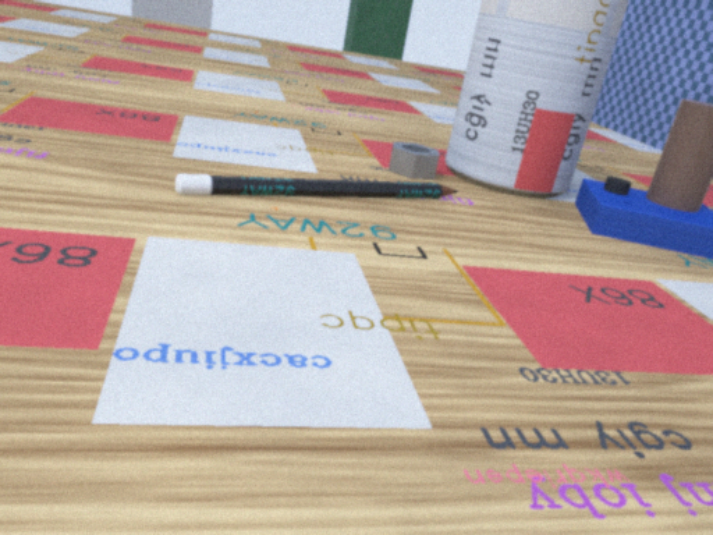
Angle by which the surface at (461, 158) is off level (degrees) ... 90
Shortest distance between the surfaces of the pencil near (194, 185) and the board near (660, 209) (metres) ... 0.066
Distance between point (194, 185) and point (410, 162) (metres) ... 0.129
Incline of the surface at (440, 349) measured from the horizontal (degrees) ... 0
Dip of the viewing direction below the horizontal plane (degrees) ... 23
